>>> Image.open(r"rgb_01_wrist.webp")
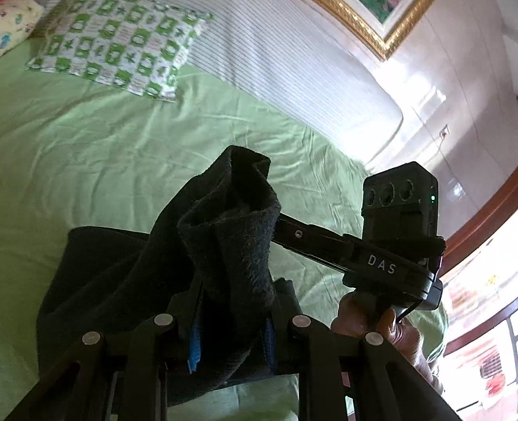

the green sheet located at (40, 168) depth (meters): 0.210
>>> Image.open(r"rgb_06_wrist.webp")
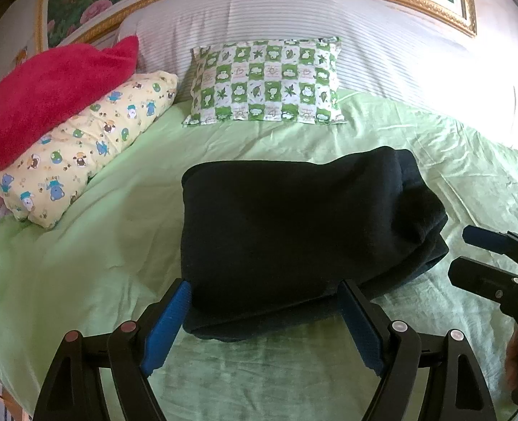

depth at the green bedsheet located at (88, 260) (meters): 0.200
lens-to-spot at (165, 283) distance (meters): 0.185
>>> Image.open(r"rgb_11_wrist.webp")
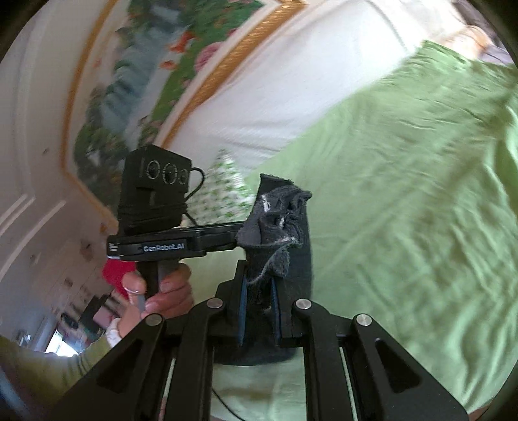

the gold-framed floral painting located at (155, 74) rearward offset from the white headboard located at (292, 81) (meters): 0.177
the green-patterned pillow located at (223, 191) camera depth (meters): 0.708
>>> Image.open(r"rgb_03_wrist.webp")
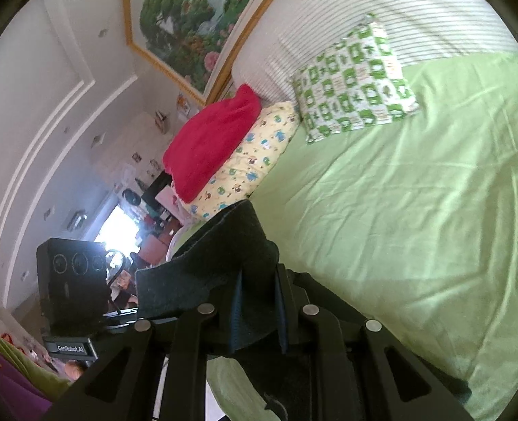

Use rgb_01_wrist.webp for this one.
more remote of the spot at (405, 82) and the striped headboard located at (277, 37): spot at (405, 82)
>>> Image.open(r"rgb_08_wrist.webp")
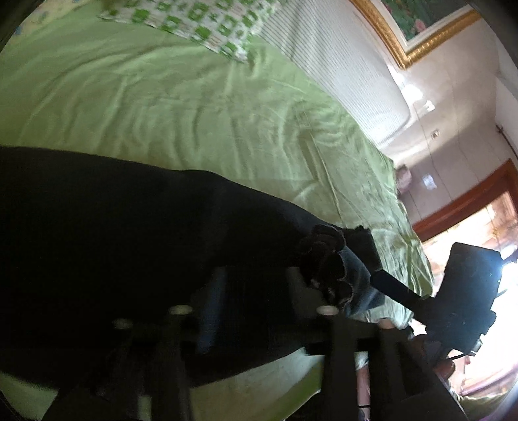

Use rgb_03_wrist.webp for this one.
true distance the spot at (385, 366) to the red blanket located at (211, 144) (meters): 0.678
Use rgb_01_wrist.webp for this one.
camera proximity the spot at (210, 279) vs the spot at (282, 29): spot at (210, 279)
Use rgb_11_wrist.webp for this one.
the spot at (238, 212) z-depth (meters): 0.709
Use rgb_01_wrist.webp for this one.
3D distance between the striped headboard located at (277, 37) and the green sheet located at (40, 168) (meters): 0.580
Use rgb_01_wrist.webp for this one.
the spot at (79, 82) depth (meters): 0.322
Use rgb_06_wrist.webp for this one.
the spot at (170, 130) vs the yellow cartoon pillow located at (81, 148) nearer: yellow cartoon pillow located at (81, 148)
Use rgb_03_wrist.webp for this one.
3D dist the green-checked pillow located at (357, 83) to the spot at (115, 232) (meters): 4.341
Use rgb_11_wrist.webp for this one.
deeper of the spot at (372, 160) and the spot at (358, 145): spot at (358, 145)
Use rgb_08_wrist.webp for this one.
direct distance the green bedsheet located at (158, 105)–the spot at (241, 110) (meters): 0.133
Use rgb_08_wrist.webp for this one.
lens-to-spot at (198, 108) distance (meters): 0.221
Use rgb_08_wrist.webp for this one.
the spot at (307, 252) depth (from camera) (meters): 0.169
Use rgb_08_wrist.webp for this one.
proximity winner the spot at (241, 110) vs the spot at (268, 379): spot at (268, 379)
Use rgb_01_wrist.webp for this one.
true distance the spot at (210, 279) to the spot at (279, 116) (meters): 0.627
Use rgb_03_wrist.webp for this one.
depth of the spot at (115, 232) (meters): 3.384
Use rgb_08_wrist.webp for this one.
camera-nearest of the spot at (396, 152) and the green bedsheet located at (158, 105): green bedsheet located at (158, 105)
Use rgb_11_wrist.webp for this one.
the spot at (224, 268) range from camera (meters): 0.534
